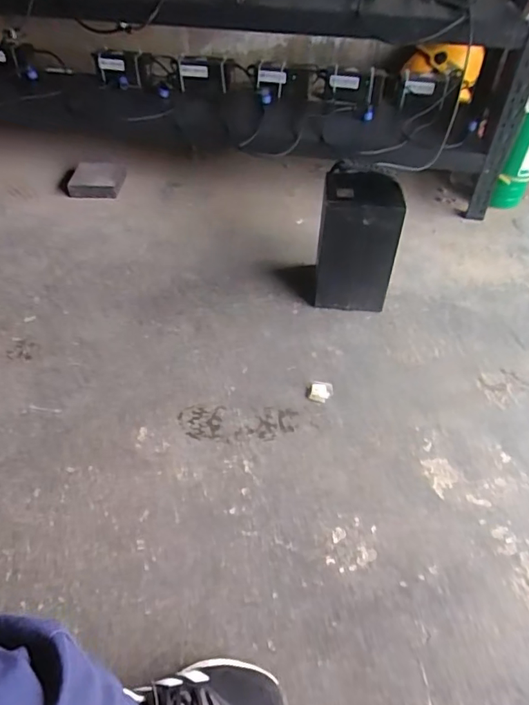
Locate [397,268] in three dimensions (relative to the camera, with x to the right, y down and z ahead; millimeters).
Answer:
(323, -203, 1181)

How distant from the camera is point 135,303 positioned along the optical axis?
111.7 centimetres

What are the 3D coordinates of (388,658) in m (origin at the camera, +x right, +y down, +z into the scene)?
(0.160, 0.394, 0.632)

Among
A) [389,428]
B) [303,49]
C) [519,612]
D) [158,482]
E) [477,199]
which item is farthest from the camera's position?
[303,49]

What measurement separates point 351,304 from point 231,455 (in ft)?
1.49

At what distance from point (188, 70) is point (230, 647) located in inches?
60.96

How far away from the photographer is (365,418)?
894mm

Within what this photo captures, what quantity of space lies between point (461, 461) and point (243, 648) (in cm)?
46.1

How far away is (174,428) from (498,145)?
41.71 inches

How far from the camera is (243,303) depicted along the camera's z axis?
3.713 ft

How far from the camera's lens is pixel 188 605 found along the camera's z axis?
0.67 meters

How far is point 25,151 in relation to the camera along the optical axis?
1.53 m

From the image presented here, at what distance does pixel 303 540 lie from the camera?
0.74m

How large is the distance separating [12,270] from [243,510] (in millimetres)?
818

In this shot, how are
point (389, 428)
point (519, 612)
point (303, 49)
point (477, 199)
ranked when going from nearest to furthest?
point (519, 612) → point (389, 428) → point (477, 199) → point (303, 49)

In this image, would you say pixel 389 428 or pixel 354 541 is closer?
pixel 354 541

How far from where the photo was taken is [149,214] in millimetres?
1391

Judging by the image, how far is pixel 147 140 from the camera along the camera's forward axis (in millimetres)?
1449

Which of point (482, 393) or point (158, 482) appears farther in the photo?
point (482, 393)

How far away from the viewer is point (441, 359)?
1010mm

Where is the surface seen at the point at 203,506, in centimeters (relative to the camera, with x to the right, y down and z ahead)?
(-9.6, 24.3, 77.3)

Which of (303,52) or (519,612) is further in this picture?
(303,52)

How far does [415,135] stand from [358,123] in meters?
0.16
